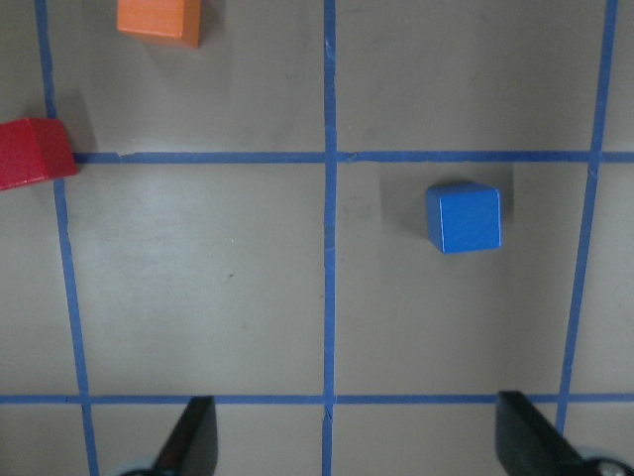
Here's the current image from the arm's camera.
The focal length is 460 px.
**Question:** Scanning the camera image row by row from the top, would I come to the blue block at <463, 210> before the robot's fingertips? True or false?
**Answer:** true

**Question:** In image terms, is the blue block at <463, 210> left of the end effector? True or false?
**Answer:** false

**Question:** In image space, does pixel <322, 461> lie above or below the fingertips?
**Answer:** below

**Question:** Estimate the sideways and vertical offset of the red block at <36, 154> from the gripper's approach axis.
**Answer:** left by 237 millimeters; up by 103 millimeters

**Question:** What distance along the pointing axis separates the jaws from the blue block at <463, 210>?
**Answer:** approx. 220 millimeters

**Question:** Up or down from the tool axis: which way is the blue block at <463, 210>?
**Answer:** up

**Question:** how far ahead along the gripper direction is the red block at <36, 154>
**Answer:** approx. 210 millimeters

